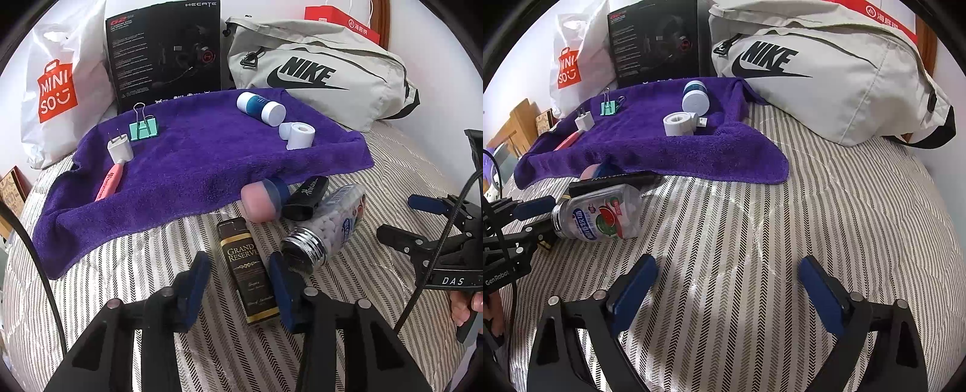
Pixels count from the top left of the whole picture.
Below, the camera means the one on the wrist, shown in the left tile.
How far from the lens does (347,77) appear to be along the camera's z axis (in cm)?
21.1

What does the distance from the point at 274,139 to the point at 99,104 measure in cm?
31.6

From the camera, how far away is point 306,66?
0.768ft

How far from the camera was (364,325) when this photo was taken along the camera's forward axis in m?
0.050

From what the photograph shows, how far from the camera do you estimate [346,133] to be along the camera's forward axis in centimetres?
18.2

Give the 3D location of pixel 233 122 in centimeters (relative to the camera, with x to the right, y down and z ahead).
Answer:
(-0.8, -12.9, 25.1)

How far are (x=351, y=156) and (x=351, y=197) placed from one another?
0.084 metres

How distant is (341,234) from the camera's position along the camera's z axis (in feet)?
0.356

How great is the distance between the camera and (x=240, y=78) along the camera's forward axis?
1.002ft

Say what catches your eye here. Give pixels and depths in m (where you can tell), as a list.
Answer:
- black headset box (164, 51)
- white charger plug (120, 149): 0.179 m
- green binder clip (143, 127): 0.219 m
- clear pill bottle (326, 229)
- blue-white tube (261, 107): 0.230 m
- pink highlighter (109, 182): 0.155 m

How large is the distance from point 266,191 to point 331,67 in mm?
274

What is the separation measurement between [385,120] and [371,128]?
160 mm

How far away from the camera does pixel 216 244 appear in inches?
5.32

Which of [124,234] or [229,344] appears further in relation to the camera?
[124,234]

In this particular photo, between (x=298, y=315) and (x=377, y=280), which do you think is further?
(x=377, y=280)

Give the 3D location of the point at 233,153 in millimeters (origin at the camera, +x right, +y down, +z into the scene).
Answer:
(-6, -61, 198)

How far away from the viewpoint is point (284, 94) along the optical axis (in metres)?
0.270

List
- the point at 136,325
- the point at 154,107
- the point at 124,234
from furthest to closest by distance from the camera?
1. the point at 154,107
2. the point at 124,234
3. the point at 136,325
